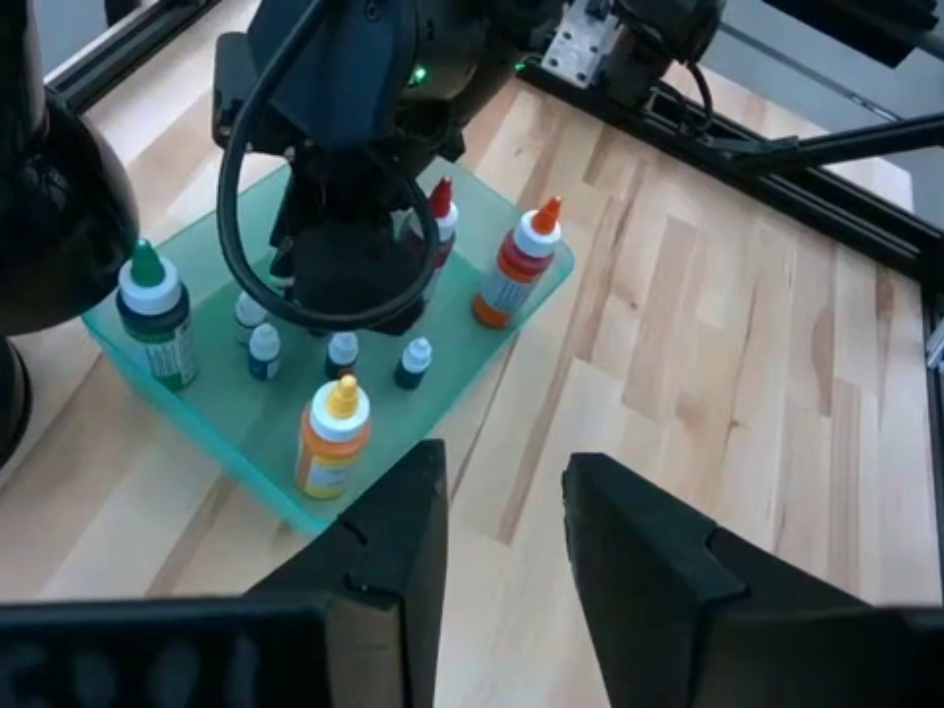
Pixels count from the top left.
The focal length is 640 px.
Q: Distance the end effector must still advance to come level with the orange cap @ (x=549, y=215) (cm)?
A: about 30 centimeters
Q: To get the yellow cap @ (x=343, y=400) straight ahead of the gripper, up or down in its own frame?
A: down
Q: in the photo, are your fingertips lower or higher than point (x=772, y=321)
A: lower
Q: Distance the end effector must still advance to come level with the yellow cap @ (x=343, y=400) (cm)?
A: about 17 centimeters
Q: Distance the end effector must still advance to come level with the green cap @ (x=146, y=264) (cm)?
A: about 20 centimeters
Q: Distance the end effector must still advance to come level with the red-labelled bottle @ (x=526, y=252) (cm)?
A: about 30 centimeters
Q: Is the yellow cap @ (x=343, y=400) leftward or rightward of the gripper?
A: left
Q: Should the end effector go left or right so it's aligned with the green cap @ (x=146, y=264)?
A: left
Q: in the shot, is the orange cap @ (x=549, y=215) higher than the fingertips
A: yes
